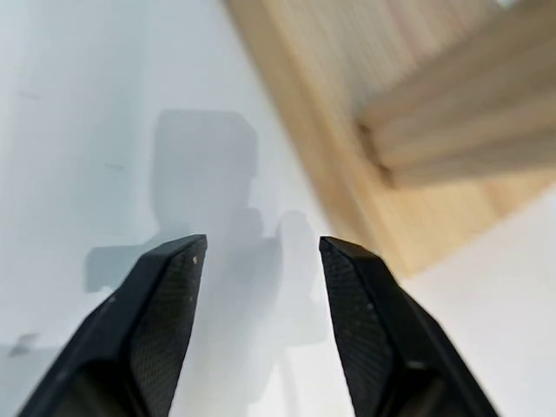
Query: camera to point 285,233 distance pls
Report lengths in inches. No need to be exact.
Result: 5
Query: How far into the scene is point 300,383, counting from the camera (inches)? No need to be exact.
Result: 4
Query: What distance is point 218,228 from the camera at (inches)? No need to be exact.
Result: 4
Query: Which of point 310,103 and point 170,270 is at the greater distance from the camera?
Result: point 310,103
Query: Next, the distance between point 170,270 and point 310,103. Report lengths in inches. No need to be exact.
Result: 4
